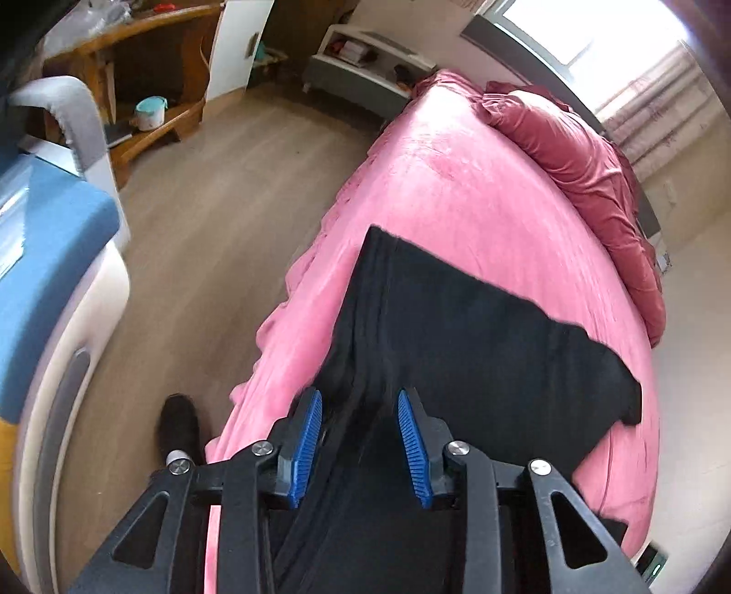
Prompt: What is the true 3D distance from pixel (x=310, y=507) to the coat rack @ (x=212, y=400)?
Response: I don't see a coat rack.

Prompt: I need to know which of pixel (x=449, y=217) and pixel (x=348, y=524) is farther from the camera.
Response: pixel (x=449, y=217)

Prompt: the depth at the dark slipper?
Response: 47.2 cm

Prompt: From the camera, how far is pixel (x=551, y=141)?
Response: 60.8 cm

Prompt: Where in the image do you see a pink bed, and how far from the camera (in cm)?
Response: (x=448, y=183), 35.1 cm

